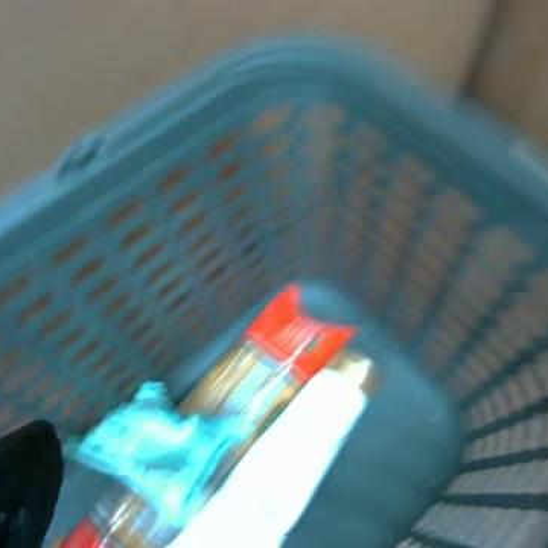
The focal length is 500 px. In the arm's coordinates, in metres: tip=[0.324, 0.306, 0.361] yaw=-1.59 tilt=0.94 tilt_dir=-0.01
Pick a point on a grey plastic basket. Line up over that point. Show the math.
Grey plastic basket: pixel (294, 169)
Going straight down, the gripper lands at: (312, 518)
Offset right in the picture ~ -0.016 m
Offset up in the picture ~ 0.227 m
Picture right, in the arm's axes = (cos(yaw), sin(yaw)) = (cos(-1.59), sin(-1.59)) = (-0.019, -1.000)
Picture up, in the arm's axes = (-sin(yaw), cos(yaw)) = (1.000, -0.019)
Move = offset right * picture right + offset up * picture up = -0.016 * (-0.019, -1.000) + 0.227 * (1.000, -0.019) = (0.227, 0.012) m
Goal = tip + move = (0.324, 0.306) + (0.227, 0.012) = (0.551, 0.318) m
Distance to move = sqrt(0.227**2 + 0.012**2) = 0.227 m
Lined up before moving (within 0.02 m)? 0.227 >= 0.02, so no
